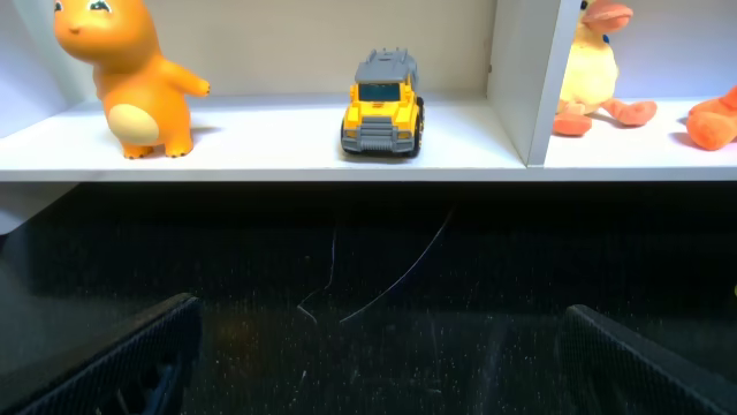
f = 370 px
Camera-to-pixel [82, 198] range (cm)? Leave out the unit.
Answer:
46.8
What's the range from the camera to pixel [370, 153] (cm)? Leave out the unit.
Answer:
31.1
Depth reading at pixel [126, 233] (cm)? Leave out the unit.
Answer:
40.1
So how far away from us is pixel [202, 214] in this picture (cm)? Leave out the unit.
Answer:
42.3
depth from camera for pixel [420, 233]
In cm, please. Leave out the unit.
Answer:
37.3
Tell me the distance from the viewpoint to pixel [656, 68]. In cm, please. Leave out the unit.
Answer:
39.5
